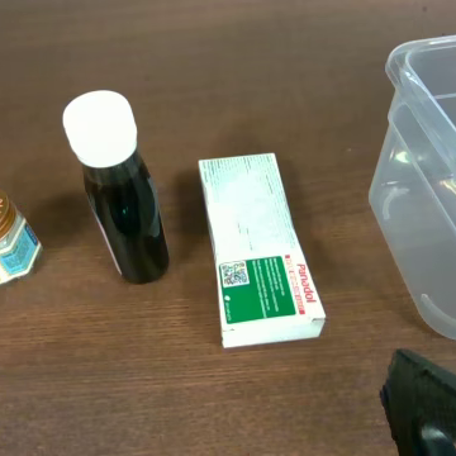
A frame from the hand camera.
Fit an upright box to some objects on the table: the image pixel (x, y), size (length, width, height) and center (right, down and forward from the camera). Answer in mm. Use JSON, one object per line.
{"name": "black bottle", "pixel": [100, 128], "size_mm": [34, 31, 111], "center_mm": [-53, -11, 211]}

